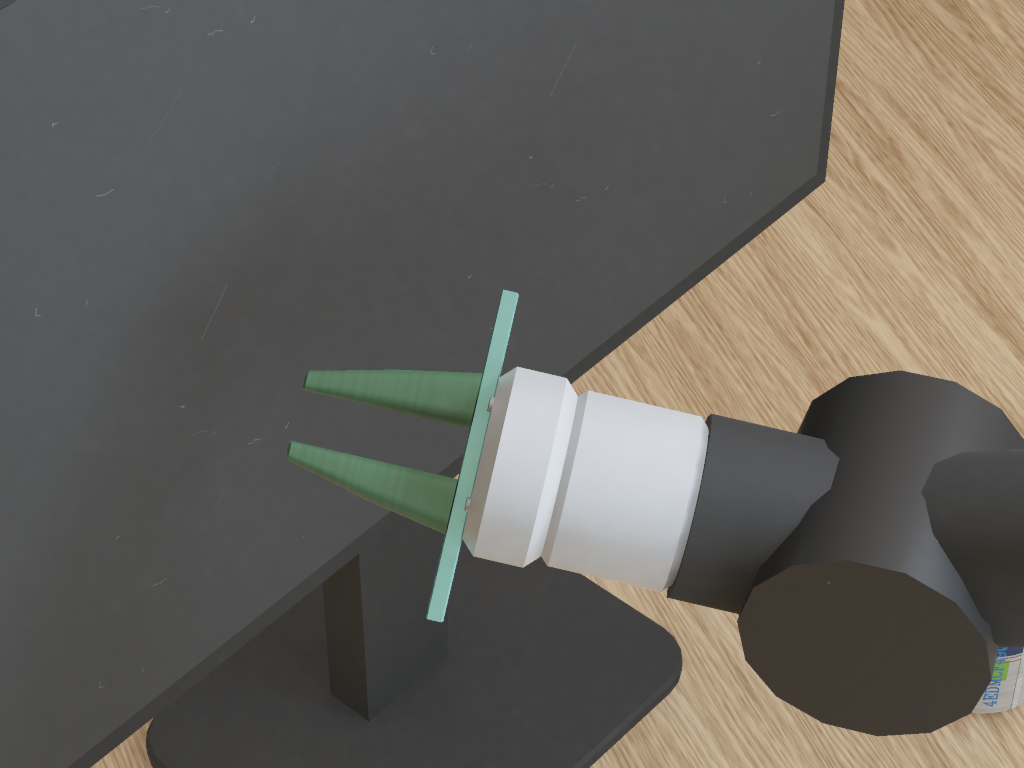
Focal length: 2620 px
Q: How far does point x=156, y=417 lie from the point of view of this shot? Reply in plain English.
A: 3.1 ft from the camera.
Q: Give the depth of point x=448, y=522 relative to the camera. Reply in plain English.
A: 2.9 ft.
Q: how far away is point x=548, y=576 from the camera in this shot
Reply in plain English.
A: Somewhere near 4.2 ft.
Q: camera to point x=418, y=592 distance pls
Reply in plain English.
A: Close to 3.9 ft.
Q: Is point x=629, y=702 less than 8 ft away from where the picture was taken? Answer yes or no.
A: yes
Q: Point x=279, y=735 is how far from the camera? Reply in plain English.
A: It's roughly 4.0 ft from the lens.
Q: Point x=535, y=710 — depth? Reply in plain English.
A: The camera is 4.0 ft from point x=535, y=710.
